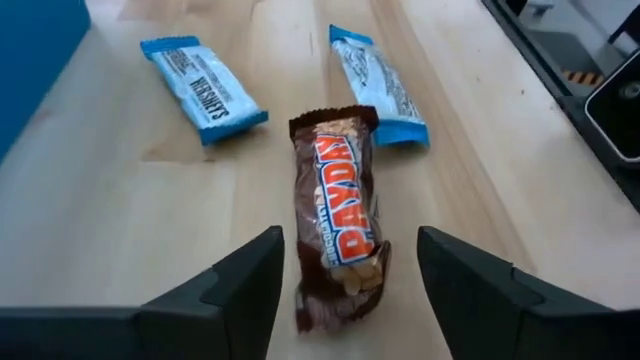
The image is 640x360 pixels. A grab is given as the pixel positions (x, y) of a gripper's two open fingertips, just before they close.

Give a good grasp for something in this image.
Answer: [[154, 107], [246, 73]]

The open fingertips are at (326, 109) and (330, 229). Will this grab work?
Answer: No

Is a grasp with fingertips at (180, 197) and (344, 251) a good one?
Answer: No

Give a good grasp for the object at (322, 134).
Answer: [[270, 136], [439, 166]]

